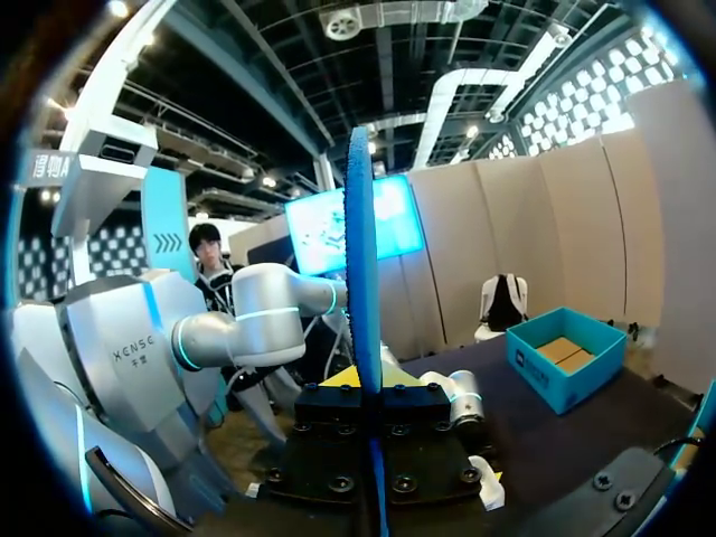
Input: Judge whether pixel <262, 241> lies more than 200 centimetres away from the camera.
Output: yes
Input: Which has the larger depth value, pixel <267, 175> or the box at <565, 352>?
Output: pixel <267, 175>
Input: Hey, which is nearer the camera, the insole at <360, 281> or pixel <408, 275>?
Output: the insole at <360, 281>
Input: Quick one: depth of pixel <291, 178>? Round it. Say it as you would aloud.
Output: five hundred fifty-seven centimetres
Input: How far is pixel <458, 256> from me, looking through this camera? Round it. Say it as you would aloud.
Output: two hundred six centimetres
